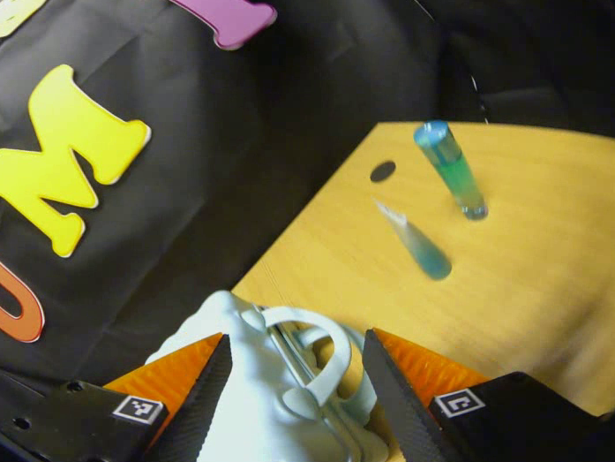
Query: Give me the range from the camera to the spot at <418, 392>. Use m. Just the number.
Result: 0.079
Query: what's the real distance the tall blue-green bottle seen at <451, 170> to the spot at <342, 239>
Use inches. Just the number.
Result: 9.4
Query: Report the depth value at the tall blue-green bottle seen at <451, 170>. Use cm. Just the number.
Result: 23.4
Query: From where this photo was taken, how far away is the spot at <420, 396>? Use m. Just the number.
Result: 0.076
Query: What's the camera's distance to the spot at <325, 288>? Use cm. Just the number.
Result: 40.8
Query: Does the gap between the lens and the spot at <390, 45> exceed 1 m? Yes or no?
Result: no
